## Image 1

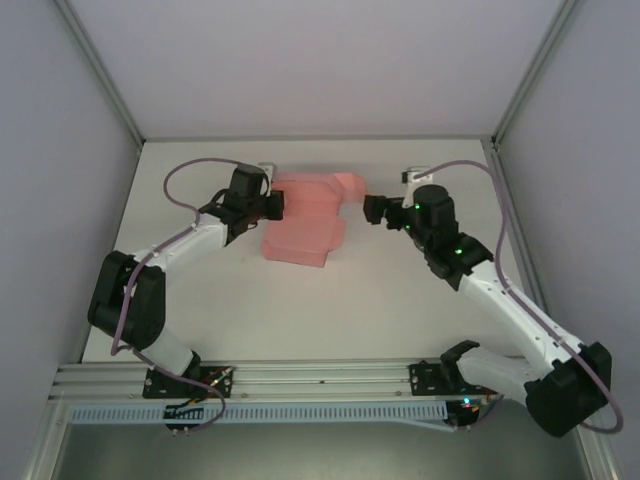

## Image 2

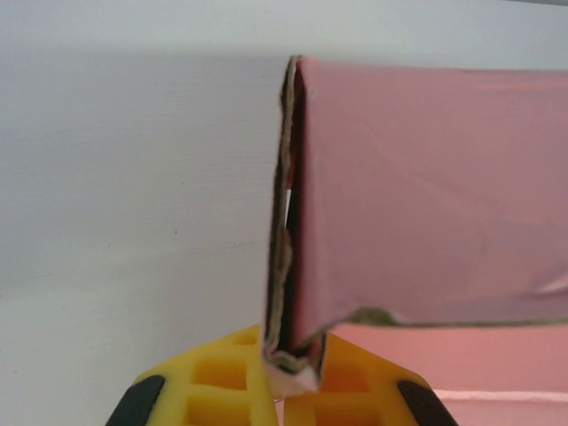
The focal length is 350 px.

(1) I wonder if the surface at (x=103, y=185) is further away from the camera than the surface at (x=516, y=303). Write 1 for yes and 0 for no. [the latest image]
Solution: 0
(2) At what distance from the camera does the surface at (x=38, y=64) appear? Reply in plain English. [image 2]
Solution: It's roughly 9.9 inches from the lens.
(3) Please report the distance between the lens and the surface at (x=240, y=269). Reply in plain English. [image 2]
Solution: About 9.4 inches.
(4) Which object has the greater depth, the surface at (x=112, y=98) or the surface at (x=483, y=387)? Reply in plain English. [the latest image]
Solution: It would be the surface at (x=483, y=387).
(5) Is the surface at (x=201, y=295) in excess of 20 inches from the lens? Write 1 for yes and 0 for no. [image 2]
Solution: 0
